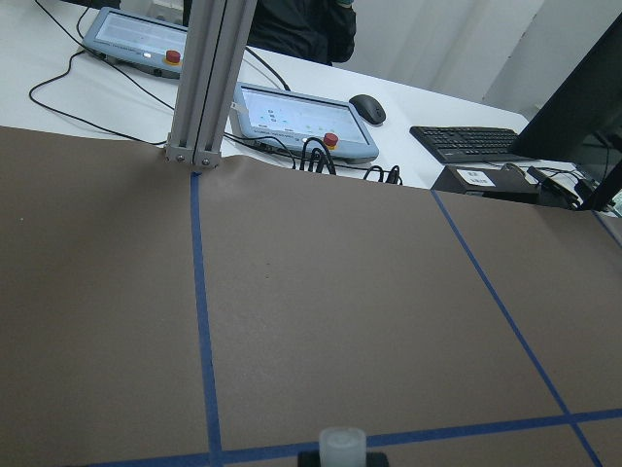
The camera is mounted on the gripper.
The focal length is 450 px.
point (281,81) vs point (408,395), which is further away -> point (281,81)
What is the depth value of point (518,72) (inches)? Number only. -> 85.8
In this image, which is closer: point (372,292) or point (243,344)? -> point (243,344)
